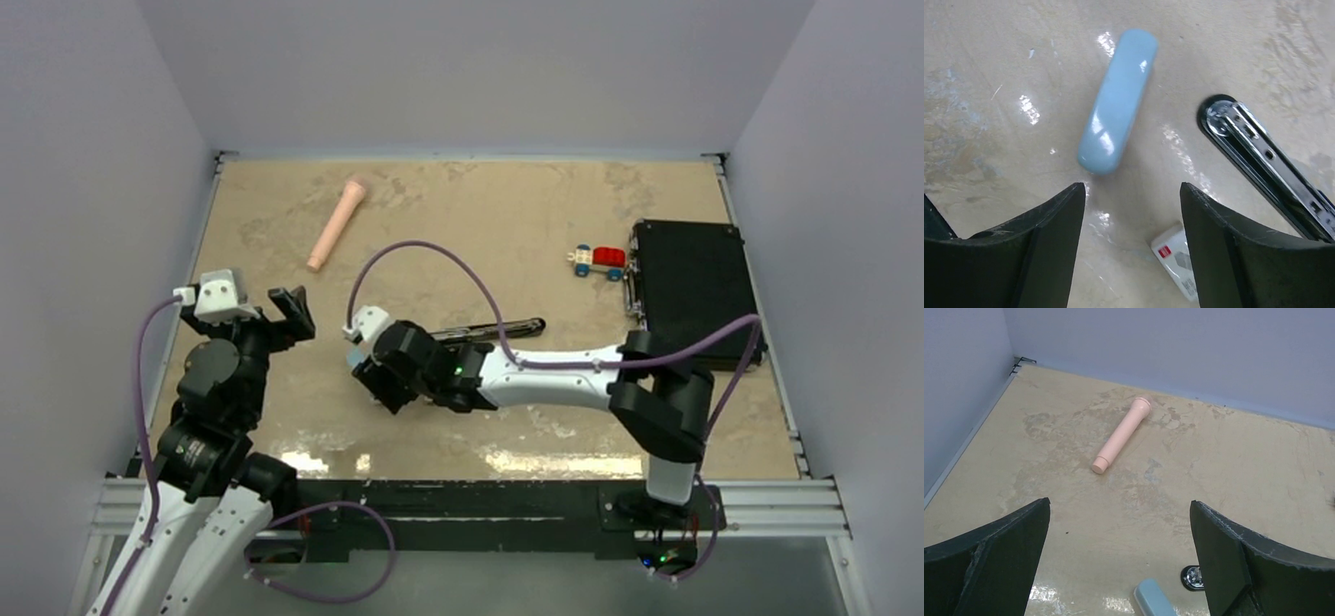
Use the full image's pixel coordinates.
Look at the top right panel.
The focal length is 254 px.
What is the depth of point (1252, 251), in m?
0.060
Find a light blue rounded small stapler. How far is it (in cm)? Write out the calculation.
Location: (1116, 98)
Edges: (1092, 171), (1144, 31)
Size in pixels = √((1144 − 1092)² + (171 − 31)²) = 149 px
Physical size ≈ 10.3 cm
Distance = focal length × physical size / size in pixels = 254 × 10.3 / 149 = 17.6 cm
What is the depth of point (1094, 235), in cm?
21.5
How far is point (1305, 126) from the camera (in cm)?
21.4
